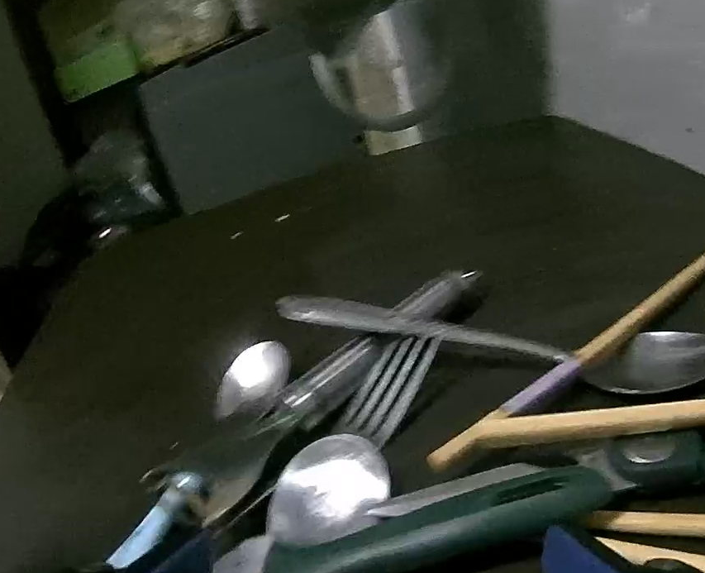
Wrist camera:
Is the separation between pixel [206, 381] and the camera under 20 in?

Yes

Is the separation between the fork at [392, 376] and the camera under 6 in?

No

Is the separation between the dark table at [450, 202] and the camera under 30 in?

Yes

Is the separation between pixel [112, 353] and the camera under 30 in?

Yes

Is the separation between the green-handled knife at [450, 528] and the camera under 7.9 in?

Yes

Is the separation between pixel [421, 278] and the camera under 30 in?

Yes

